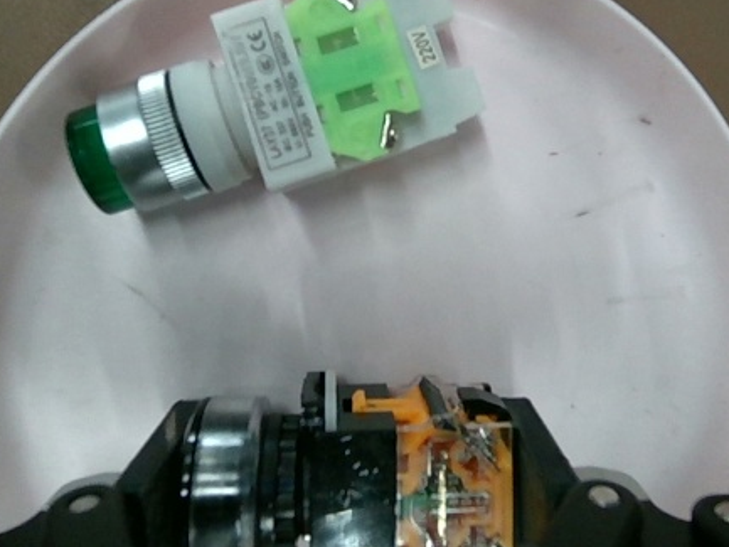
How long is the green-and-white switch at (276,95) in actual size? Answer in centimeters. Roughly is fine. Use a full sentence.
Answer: Based on the photo, the length of the green-and-white switch at (276,95) is estimated at 8 cm.
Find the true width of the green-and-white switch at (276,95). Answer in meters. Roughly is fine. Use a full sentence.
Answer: The green-and-white switch at (276,95) is roughly 0.04 m across.
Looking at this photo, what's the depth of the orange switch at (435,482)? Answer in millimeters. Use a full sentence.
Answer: The estimated depth of the orange switch at (435,482) from the camera is 123 mm.
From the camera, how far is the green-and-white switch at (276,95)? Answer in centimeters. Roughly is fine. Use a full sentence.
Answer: From the lens, the green-and-white switch at (276,95) is about 13 cm away.
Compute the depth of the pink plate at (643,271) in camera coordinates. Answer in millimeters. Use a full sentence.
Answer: From the viewpoint of this photo, the pink plate at (643,271) is 162 mm away.
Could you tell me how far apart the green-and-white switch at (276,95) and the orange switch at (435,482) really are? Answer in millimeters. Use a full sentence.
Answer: A string stretched from the green-and-white switch at (276,95) to the orange switch at (435,482) would measure 80 mm.
